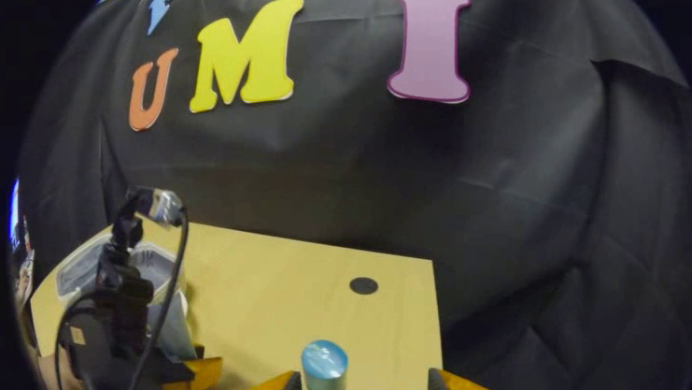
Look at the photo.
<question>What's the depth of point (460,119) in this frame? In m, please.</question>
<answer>0.559 m</answer>
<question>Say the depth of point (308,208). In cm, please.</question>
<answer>69.3 cm</answer>
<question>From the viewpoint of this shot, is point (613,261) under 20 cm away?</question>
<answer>nope</answer>
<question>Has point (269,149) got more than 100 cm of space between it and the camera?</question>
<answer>nope</answer>
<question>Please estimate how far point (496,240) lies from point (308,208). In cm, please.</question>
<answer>45.0 cm</answer>
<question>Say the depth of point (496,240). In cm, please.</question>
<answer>61.0 cm</answer>
